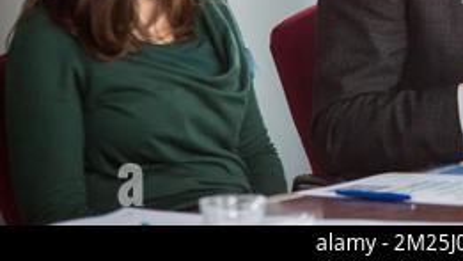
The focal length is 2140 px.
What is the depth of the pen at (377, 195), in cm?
251.2
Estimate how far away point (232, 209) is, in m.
2.123
